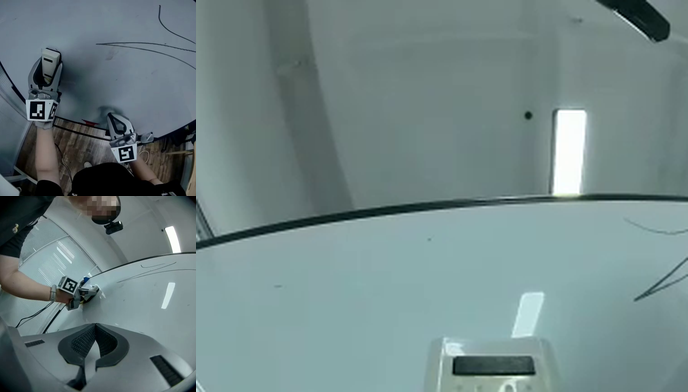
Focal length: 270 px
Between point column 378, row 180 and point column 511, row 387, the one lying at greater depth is point column 378, row 180.
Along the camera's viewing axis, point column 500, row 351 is 0.08m out.
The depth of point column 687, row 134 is 1.78m.
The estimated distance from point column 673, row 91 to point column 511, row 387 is 2.51m.
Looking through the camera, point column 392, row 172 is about 1.89m away.
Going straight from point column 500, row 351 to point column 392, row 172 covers 1.85m.
